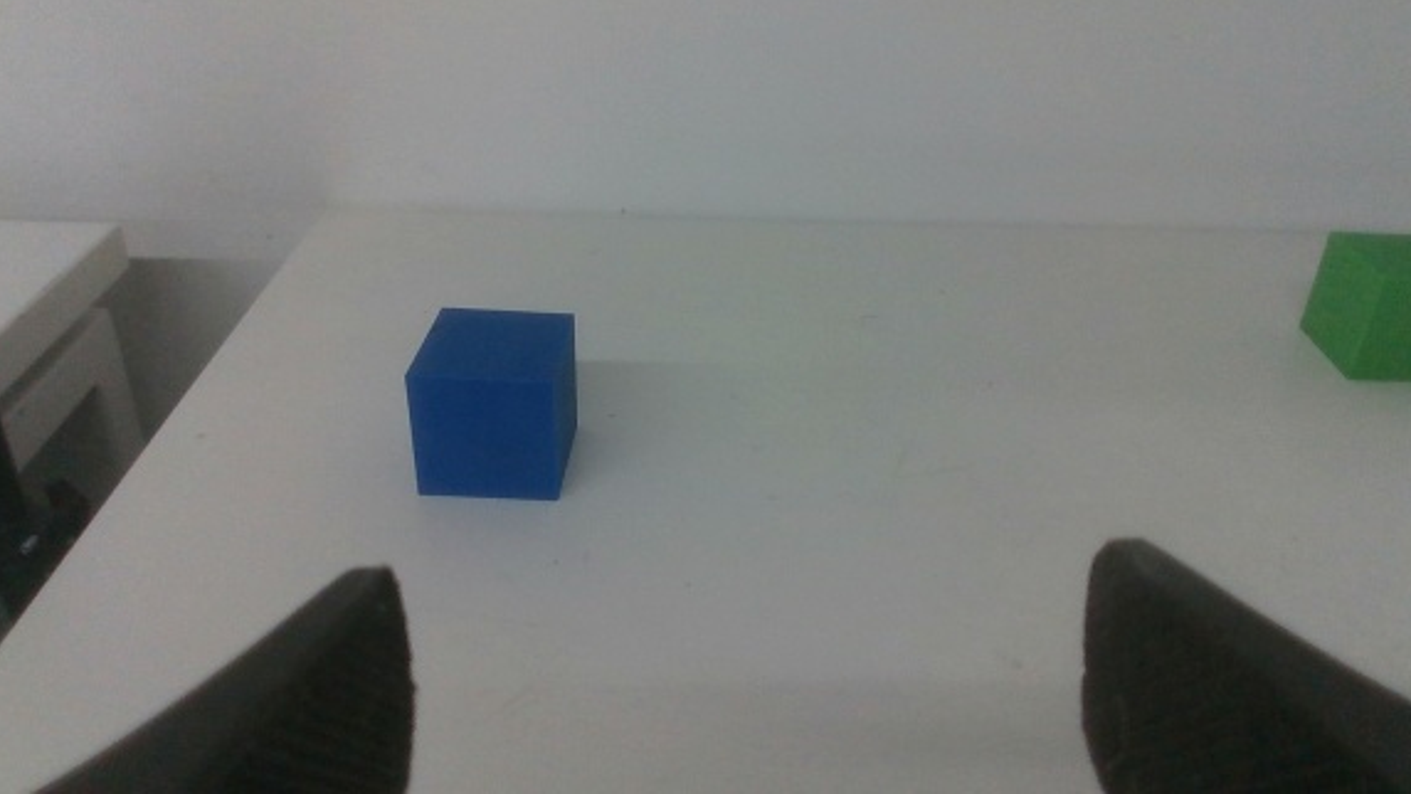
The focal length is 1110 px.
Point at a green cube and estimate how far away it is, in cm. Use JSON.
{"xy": [1397, 304], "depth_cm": 48.0}
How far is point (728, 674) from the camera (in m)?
0.34
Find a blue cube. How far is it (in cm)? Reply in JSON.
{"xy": [492, 403], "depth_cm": 38.7}
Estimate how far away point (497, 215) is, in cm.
65.7
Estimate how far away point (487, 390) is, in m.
0.39
